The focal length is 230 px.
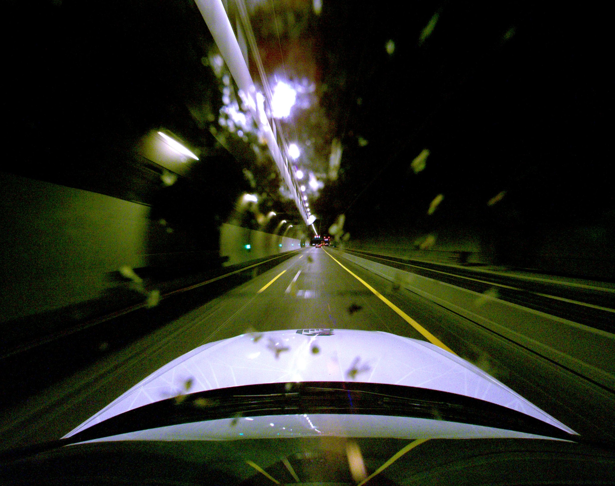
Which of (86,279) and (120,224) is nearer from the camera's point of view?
(86,279)

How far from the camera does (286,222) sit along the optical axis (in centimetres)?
3755

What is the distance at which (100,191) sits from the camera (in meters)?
6.64

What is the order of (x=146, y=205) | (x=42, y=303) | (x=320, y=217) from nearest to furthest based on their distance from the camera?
1. (x=42, y=303)
2. (x=146, y=205)
3. (x=320, y=217)

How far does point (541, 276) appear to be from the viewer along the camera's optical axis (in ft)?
30.4

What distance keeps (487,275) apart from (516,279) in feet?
4.63

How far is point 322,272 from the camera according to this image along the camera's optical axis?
12580mm

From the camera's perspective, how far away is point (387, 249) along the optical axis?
108ft

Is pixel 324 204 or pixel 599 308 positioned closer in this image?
pixel 599 308

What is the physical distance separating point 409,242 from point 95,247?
83.1 feet

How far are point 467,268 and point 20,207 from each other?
17.6 metres

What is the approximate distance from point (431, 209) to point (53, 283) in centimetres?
2135

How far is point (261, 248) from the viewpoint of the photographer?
27.3 m

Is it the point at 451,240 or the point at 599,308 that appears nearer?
the point at 599,308

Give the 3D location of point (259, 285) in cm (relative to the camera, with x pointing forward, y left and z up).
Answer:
(884, 201, -166)

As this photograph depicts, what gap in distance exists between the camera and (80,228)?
632cm

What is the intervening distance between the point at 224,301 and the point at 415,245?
862 inches

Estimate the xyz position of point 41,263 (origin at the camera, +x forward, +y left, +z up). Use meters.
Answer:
(5.43, 6.38, -0.50)

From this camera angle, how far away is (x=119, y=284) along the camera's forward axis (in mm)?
7419

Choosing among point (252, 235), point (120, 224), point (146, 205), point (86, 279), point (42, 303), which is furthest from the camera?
point (252, 235)

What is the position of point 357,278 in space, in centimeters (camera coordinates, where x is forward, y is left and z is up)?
(1026, -204, -160)

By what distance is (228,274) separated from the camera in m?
12.2

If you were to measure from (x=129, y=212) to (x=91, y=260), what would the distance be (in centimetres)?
197
